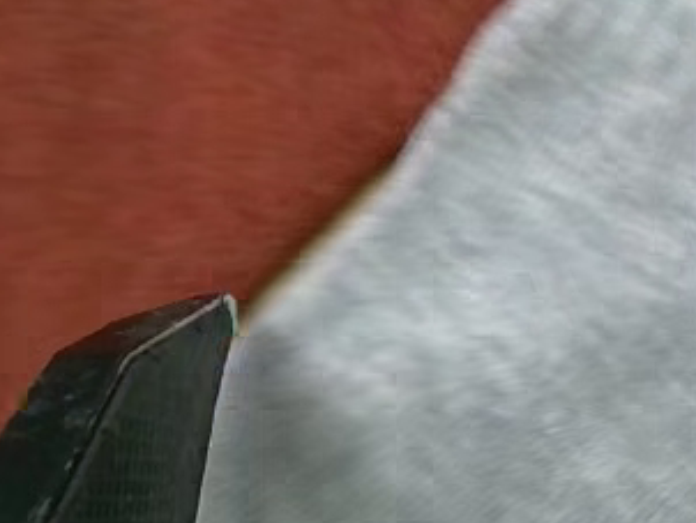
Camera distance of the point at [42, 33] in millimeters? Format: JSON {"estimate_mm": 144}
What's the camera's distance to the point at [570, 173] in millimeters? Format: JSON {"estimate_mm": 116}
Would the point at [31, 104] be farther from the viewpoint than the point at [250, 379]? Format: JSON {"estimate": true}
